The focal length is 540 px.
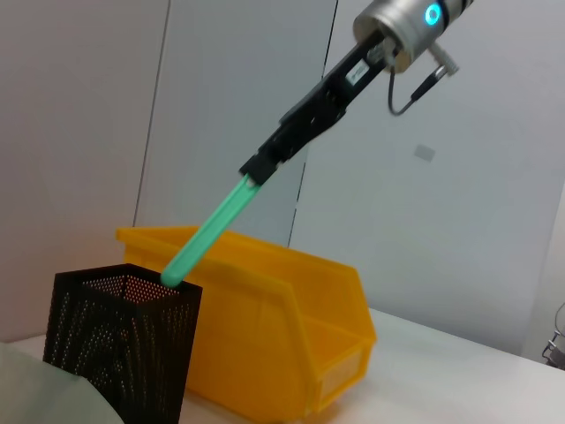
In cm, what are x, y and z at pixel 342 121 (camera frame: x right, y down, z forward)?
(11.1, -15.9, 92.1)

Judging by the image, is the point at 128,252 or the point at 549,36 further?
the point at 549,36

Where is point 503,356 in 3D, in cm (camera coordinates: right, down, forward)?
(31.5, 19.8, 75.6)

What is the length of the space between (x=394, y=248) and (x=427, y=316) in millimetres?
120

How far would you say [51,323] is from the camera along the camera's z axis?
1.172 ft

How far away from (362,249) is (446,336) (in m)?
0.195

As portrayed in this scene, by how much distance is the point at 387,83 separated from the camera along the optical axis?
0.889 m

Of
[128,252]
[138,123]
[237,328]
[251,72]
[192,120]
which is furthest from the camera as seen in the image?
[251,72]

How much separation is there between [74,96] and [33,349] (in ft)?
0.767

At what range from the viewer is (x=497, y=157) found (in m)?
0.824

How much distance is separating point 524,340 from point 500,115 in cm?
34.1

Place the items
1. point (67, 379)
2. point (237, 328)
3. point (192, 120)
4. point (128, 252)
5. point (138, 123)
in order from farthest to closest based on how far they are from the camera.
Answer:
point (192, 120) > point (138, 123) > point (128, 252) > point (237, 328) > point (67, 379)

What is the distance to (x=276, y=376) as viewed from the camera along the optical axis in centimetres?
41.7

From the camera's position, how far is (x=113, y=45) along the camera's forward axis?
52.3 centimetres

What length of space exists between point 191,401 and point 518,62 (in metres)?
0.679

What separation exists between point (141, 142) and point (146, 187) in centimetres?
5.2

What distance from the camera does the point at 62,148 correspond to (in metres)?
0.499

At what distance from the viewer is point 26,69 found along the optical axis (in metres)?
0.451

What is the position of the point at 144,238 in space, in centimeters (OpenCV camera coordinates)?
(-11.6, 2.2, 47.1)

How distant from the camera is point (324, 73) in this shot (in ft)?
3.059

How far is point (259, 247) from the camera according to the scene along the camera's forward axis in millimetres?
567

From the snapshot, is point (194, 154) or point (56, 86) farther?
point (194, 154)

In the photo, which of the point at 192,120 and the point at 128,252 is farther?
the point at 192,120
